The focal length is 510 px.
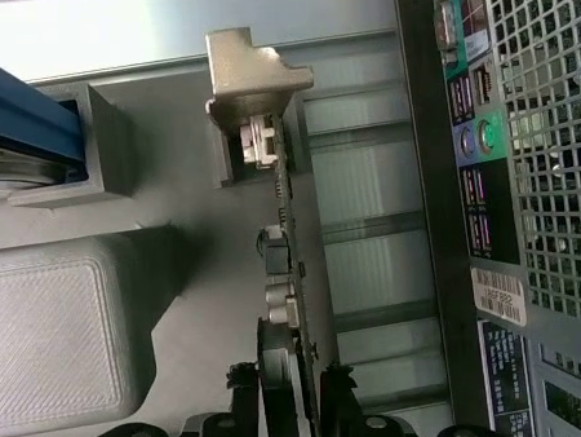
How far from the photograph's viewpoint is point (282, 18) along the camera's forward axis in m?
0.22

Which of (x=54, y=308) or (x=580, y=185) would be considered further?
(x=580, y=185)

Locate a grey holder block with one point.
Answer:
(298, 144)

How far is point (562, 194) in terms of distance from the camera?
5.87 inches

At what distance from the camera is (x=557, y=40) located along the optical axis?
0.465ft

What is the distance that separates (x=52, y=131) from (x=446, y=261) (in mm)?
156

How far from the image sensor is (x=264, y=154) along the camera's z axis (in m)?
0.14

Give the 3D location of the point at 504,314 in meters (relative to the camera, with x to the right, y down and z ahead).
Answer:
(0.079, 0.036, 0.191)

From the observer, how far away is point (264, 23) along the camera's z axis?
218 mm

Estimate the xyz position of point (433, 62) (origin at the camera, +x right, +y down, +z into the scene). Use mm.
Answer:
(57, -63, 209)

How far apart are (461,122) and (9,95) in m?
0.16

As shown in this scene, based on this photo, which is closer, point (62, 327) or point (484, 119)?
point (62, 327)

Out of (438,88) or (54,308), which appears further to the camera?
(438,88)

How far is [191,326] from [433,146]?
0.12 metres

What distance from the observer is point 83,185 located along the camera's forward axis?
16.9 centimetres

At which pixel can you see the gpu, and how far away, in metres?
(285, 295), 0.142 metres

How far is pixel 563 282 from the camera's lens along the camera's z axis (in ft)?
0.51

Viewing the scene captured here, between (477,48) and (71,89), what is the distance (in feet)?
0.46

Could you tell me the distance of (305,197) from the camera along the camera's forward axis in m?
0.22
